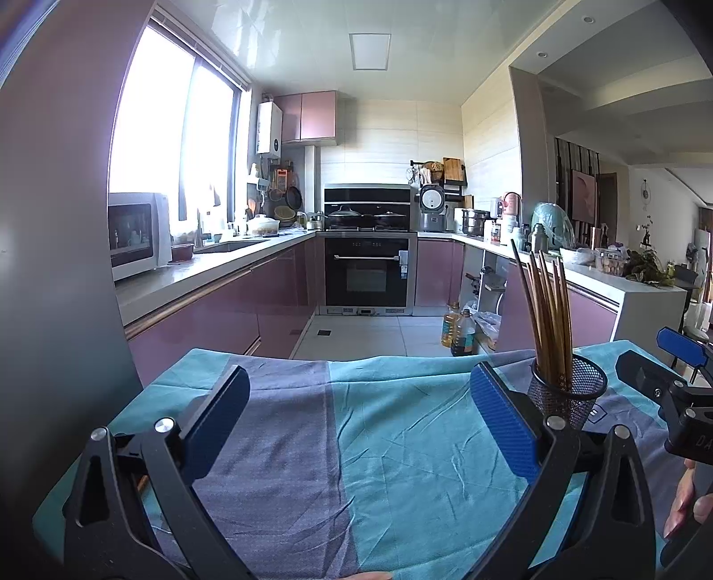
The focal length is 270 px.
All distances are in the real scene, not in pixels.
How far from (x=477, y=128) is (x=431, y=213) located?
98.9 cm

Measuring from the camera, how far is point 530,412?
0.071 m

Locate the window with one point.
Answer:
(174, 133)

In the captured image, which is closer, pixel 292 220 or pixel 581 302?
pixel 581 302

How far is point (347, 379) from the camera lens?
1.140ft

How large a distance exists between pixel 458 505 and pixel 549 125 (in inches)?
144.23

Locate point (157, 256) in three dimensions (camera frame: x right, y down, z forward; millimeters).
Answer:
(-609, -97, 662)

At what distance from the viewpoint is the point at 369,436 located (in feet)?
0.858

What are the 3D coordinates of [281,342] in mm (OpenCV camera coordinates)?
(-426, 295, 1448)

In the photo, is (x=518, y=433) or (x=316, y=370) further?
(x=316, y=370)

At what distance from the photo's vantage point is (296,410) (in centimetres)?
29.1

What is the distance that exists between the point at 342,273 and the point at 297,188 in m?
1.052

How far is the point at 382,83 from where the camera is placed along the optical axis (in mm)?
2039

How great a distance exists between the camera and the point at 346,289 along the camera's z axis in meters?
2.432

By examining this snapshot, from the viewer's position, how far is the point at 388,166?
8.574 feet

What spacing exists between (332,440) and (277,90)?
2.865 meters

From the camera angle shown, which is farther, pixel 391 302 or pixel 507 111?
pixel 391 302

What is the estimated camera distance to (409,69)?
1.748m
